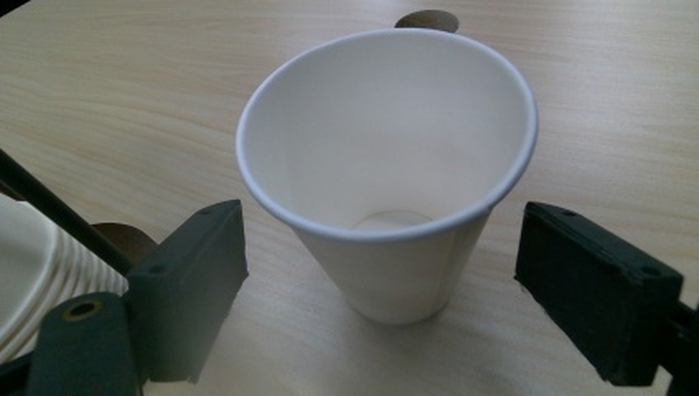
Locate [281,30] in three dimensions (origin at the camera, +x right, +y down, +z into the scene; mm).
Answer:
(-60, -147, 315)

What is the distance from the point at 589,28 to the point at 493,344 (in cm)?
23.2

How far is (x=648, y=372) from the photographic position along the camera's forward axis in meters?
0.066

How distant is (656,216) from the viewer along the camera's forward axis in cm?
15.7

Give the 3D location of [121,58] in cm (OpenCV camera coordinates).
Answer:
(-21.3, -13.0, 33.2)

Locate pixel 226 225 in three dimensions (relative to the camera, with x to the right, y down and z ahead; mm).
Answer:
(-28, 6, 84)

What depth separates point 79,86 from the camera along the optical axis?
313mm

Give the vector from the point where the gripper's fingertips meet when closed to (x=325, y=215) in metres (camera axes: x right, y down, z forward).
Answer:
(-0.018, 0.001, 0.036)

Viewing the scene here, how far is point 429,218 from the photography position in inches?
6.74

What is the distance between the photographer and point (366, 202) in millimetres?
167

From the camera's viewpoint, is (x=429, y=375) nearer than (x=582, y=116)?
Yes

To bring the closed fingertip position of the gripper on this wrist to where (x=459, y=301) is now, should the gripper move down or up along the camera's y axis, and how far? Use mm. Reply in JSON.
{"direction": "down", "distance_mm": 37}

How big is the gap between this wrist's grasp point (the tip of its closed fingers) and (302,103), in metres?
0.045

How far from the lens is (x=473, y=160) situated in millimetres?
122

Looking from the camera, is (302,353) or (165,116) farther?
(165,116)

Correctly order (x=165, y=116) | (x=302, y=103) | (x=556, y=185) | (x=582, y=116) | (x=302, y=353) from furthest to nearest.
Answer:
(x=165, y=116)
(x=582, y=116)
(x=556, y=185)
(x=302, y=353)
(x=302, y=103)

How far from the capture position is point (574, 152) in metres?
0.185

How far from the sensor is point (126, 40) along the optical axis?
0.356 metres

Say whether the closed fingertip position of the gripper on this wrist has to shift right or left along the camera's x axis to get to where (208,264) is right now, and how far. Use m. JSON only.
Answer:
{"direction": "left", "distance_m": 0.038}

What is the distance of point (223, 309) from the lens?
0.269 ft

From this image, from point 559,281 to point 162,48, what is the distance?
14.53 inches

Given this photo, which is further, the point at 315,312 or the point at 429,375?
the point at 315,312

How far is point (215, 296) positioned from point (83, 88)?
0.329m

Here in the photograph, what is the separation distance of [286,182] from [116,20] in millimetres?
411

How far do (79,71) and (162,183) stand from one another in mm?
205

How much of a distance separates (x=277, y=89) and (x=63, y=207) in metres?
0.083

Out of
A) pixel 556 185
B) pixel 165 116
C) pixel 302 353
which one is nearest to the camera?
pixel 302 353
